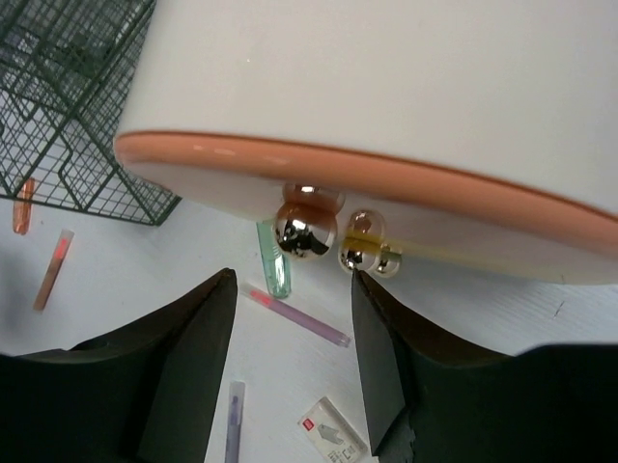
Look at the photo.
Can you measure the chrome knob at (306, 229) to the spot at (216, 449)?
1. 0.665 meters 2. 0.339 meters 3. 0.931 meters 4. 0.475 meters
2
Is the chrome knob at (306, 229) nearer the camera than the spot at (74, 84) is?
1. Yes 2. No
1
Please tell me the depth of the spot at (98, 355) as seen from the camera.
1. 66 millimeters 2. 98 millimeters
1
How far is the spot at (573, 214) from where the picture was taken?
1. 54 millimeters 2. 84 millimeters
2
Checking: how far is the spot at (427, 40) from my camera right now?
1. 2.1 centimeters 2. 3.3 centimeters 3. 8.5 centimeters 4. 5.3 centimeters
3
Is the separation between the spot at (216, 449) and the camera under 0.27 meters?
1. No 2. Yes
1
